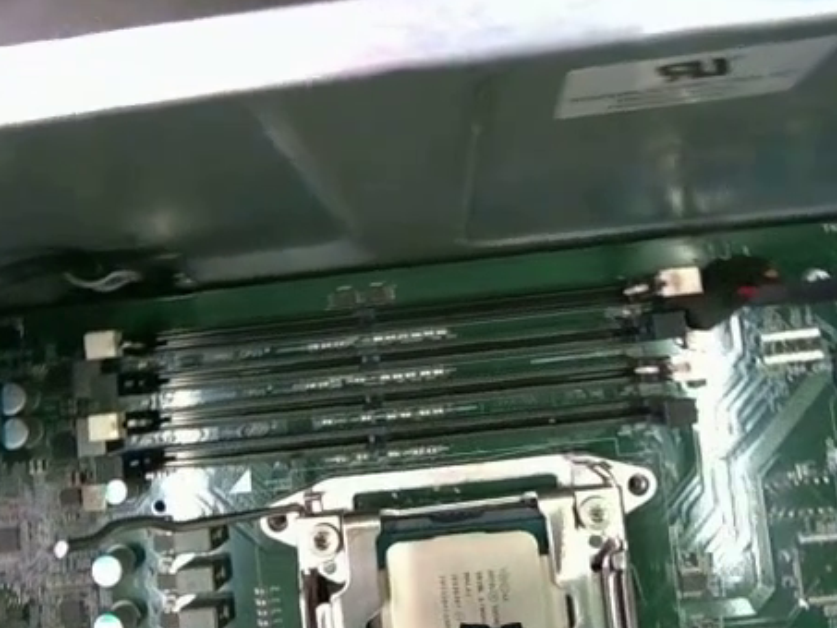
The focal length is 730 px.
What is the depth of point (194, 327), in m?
0.20
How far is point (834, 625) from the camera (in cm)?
18.4
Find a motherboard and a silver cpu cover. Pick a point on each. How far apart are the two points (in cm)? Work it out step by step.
Motherboard: pixel (71, 470), depth ≈ 19.8 cm
Silver cpu cover: pixel (414, 553), depth ≈ 18.2 cm
Offset in the image plane ≈ 9.5 cm
Depth offset = 19.8 − 18.2 = 1.6 cm
Distance = √(offset in the image plane² + depth offset²) = √(9.5² + 1.6²) = 9.6 cm
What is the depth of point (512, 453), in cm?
19.0
